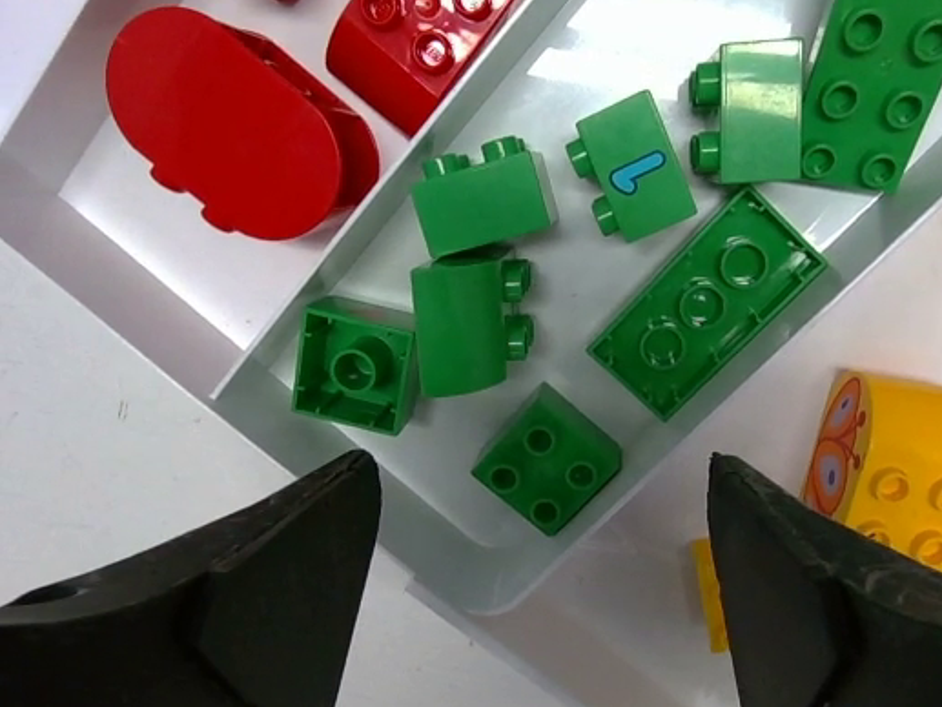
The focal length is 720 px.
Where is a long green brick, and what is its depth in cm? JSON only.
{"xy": [904, 0], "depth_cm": 16.0}
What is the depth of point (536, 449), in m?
0.207
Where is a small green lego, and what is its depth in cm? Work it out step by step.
Pixel: (622, 150)
Edge pixels: (603, 110), (655, 230)
Size in the image = sqrt((655 - 603)**2 + (230 - 110)**2) = 131 px
Real size ~ 3.1 cm
Depth = focal length * real size / size in the image = 720 * 3.1 / 131 = 17.0 cm
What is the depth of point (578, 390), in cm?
22.2
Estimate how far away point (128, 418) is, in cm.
23.9
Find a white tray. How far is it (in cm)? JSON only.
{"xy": [609, 633], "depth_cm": 25.2}
